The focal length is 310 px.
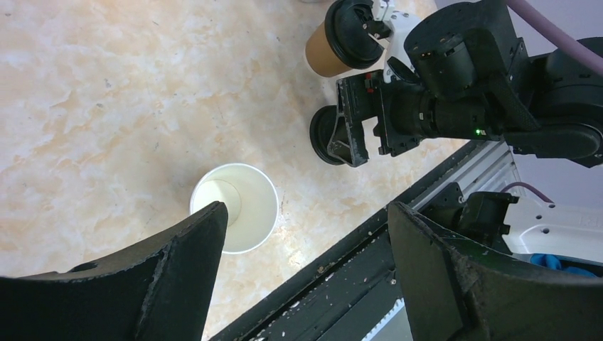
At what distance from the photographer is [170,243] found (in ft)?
0.305

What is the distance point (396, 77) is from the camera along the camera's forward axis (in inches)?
13.23

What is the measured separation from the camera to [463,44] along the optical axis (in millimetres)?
221

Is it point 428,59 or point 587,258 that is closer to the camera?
point 428,59

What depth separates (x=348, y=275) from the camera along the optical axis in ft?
1.515

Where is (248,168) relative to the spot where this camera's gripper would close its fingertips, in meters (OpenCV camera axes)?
(-0.058, -0.021, 0.160)

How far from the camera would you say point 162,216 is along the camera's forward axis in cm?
34.7

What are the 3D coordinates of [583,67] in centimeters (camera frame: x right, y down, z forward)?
(19.1, -7.1, 21.0)

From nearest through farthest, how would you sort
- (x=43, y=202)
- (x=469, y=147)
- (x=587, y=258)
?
1. (x=43, y=202)
2. (x=587, y=258)
3. (x=469, y=147)

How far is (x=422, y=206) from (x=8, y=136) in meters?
0.560

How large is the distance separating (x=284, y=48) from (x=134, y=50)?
193 mm

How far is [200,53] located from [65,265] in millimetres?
274

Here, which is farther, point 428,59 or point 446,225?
point 446,225

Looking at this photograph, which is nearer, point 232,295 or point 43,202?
point 43,202

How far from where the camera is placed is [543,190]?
0.684 metres

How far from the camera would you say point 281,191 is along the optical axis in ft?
1.381

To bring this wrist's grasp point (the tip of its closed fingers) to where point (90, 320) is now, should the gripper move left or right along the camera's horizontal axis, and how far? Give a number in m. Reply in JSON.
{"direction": "left", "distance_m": 0.042}

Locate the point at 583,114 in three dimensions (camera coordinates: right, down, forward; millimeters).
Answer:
(186, -38, 204)

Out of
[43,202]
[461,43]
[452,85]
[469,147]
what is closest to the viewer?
[461,43]

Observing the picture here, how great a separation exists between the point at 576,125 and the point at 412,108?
5.32 inches

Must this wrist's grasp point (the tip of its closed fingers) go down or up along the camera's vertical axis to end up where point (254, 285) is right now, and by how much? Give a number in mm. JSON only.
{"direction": "down", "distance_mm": 128}

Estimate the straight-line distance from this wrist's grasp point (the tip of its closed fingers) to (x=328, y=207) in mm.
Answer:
310

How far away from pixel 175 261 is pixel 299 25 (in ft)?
1.425

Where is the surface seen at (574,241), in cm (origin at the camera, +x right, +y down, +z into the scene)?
(30.0, 8.0, 34.1)

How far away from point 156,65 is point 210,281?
0.314m

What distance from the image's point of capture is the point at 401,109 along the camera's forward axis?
327 mm

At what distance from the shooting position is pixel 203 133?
1.231 ft
